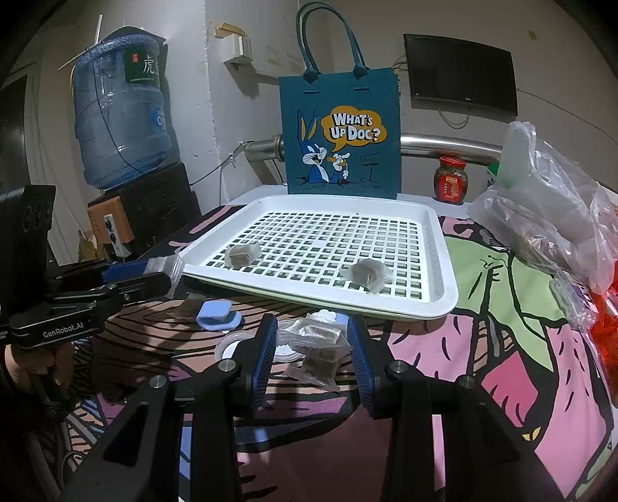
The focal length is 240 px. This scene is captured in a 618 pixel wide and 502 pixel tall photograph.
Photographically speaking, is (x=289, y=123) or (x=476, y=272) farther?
(x=289, y=123)

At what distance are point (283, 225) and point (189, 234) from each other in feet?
0.633

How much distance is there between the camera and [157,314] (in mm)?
231

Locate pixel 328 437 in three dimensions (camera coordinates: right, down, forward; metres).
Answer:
(0.011, 0.115, 0.121)

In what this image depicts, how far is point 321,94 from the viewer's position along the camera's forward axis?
423 millimetres

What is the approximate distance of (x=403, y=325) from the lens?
0.197 meters

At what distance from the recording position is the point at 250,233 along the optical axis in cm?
36.2

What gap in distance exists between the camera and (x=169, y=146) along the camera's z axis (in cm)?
47.9

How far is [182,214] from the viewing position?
561 mm

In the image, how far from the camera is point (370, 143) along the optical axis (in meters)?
0.437

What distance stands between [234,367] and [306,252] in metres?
0.229

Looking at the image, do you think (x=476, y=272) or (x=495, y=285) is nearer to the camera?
(x=495, y=285)

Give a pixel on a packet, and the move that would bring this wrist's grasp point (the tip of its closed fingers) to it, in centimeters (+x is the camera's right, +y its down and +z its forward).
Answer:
(318, 341), offset (0.3, 1.1, 0.1)

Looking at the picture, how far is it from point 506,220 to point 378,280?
258 mm

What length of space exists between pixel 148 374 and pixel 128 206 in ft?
1.298

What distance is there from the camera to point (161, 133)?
429 mm

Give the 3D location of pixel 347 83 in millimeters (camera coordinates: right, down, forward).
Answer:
(76, -366, 394)

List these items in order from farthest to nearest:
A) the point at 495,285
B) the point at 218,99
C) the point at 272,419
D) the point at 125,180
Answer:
the point at 218,99, the point at 125,180, the point at 495,285, the point at 272,419
